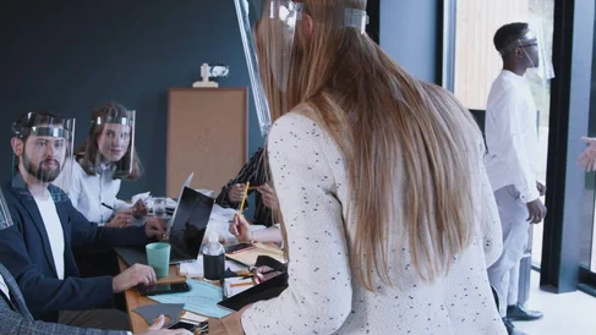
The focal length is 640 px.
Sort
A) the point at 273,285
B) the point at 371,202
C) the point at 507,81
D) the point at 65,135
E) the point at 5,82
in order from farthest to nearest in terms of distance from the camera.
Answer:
the point at 5,82, the point at 507,81, the point at 65,135, the point at 273,285, the point at 371,202

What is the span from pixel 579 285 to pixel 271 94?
3.52 meters

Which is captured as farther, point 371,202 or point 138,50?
point 138,50

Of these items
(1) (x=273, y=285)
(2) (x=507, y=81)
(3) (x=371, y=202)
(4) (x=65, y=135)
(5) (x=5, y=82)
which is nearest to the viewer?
(3) (x=371, y=202)

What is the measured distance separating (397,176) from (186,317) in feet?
3.29

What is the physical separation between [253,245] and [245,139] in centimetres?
275

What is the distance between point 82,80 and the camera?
195 inches

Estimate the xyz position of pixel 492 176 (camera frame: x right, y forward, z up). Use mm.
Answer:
(1025, 3400, -49)

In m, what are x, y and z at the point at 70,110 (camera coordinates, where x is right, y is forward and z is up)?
(-1.80, 4.97, 0.45)

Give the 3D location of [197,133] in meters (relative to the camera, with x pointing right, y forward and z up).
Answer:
(-0.80, 5.08, 0.27)

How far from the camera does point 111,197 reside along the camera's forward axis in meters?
3.35

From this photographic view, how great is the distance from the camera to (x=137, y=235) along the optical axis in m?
2.58

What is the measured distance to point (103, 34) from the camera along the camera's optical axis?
4.96 m

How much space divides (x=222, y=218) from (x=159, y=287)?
92cm

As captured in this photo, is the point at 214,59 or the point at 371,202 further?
the point at 214,59

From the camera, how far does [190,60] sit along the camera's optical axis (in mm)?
5182

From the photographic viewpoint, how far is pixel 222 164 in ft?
16.8

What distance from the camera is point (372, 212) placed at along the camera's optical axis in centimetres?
90

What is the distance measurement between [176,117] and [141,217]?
2.06 meters

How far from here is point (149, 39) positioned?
5.07m

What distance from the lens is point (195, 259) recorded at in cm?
228

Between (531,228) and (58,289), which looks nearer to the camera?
(58,289)

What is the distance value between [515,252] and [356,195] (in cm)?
275
